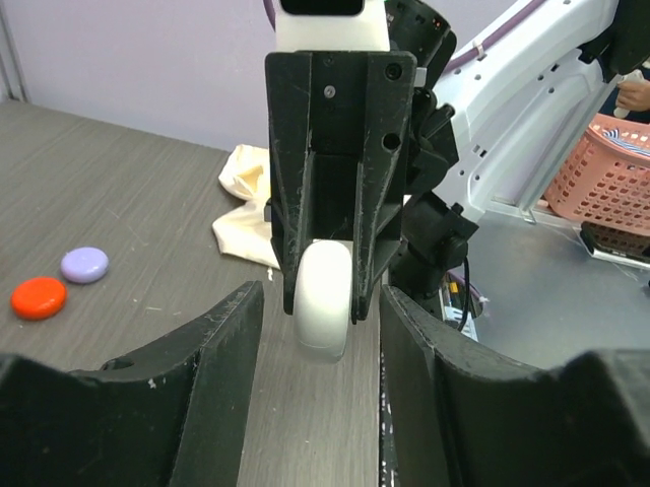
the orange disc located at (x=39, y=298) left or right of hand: left
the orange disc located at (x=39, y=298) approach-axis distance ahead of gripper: 13 centimeters
